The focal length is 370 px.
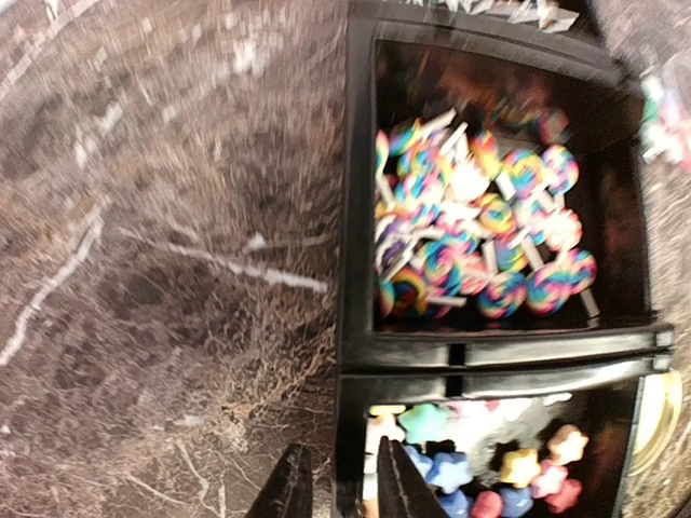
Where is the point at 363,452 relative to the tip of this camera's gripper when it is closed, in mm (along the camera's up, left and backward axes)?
(-6, -6, -12)

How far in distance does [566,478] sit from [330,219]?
0.206m

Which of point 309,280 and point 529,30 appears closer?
point 529,30

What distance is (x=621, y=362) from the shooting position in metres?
0.105

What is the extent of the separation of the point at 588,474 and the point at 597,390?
52mm

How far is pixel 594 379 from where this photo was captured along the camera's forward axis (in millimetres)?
105

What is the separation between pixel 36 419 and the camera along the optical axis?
0.165 metres

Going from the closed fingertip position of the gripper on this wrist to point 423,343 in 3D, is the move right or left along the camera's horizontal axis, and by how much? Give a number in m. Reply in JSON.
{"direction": "right", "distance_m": 0.023}

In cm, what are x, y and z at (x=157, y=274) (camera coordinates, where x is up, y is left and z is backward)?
(-0.7, 9.3, -17.8)

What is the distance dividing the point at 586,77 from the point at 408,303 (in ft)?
0.421

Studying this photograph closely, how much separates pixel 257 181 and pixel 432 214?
0.089m

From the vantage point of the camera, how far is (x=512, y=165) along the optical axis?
182 millimetres

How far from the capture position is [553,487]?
0.157 m

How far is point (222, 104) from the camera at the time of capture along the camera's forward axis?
0.188 m

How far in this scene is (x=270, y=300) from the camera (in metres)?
0.179

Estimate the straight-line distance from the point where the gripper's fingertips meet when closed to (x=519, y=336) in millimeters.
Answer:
63

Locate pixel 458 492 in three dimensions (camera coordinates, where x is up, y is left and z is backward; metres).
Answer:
(-0.120, -0.063, -0.158)

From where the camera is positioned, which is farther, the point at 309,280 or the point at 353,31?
the point at 309,280

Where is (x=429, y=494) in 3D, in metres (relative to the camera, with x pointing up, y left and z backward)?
(-0.049, -0.020, -0.065)

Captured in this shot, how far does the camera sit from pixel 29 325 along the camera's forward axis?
0.560 ft

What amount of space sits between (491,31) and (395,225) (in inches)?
3.66

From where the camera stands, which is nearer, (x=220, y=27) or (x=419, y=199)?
(x=419, y=199)

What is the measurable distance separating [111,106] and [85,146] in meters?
0.029

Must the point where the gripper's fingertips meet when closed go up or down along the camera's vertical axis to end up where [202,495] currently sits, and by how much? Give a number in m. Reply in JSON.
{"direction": "down", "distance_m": 0.075}

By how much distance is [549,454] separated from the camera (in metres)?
0.169
